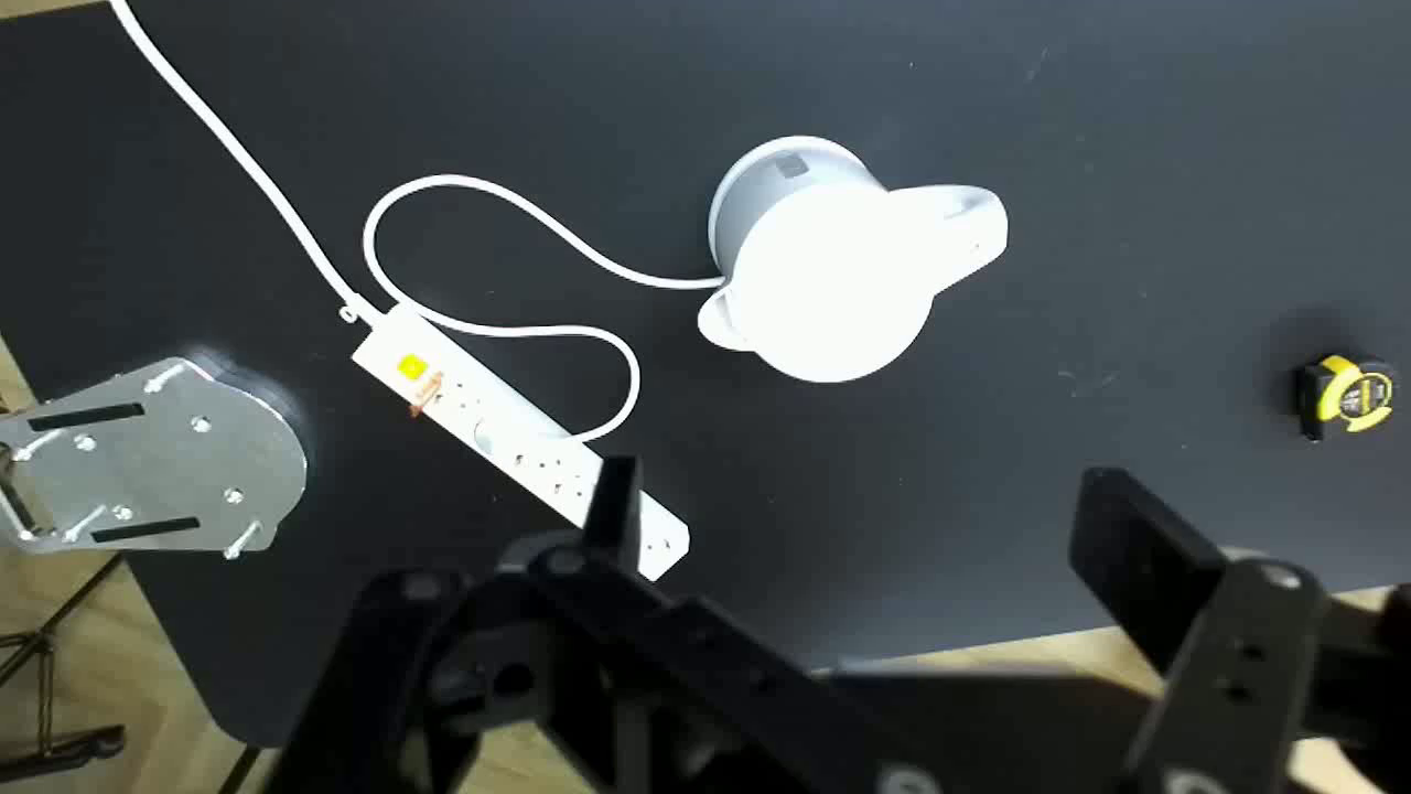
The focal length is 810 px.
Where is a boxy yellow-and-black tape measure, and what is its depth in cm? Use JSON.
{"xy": [1345, 387], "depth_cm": 67.4}
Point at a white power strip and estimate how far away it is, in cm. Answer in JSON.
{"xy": [409, 354], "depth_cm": 64.4}
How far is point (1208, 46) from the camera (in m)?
0.59
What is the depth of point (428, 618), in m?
0.10
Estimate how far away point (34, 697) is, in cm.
170.8
